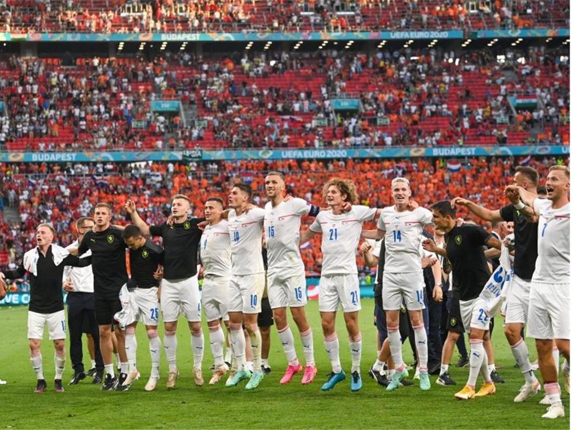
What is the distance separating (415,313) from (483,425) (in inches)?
110

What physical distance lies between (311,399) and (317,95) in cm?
4133

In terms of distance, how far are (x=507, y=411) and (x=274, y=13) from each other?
1837 inches

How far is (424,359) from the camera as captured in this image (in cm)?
1172

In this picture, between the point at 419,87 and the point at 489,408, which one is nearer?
the point at 489,408

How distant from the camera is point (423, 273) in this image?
45.4 feet

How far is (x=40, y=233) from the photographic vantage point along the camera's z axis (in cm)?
1270

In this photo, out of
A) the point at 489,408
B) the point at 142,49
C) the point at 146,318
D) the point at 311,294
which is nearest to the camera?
the point at 489,408

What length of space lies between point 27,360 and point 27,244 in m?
23.2

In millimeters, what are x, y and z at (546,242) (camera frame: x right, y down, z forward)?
(2420, 255, 9156)

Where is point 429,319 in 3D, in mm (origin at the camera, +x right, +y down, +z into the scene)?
(2033, 1491, 13983)

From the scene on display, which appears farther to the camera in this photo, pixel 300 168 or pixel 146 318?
pixel 300 168

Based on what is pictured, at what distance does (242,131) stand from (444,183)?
33.6 ft

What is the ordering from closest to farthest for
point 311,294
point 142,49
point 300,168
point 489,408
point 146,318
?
point 489,408
point 146,318
point 311,294
point 300,168
point 142,49

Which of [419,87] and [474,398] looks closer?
[474,398]

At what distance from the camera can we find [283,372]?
14086 mm

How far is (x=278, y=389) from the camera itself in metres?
12.0

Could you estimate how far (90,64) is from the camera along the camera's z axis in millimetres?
52467

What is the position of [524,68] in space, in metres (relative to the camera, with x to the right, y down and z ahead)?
(13.03, -8.05, 54.01)

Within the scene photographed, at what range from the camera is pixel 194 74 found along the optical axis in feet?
172

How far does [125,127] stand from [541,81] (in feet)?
73.5

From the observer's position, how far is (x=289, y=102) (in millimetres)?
50345

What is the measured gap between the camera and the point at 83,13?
53622 mm
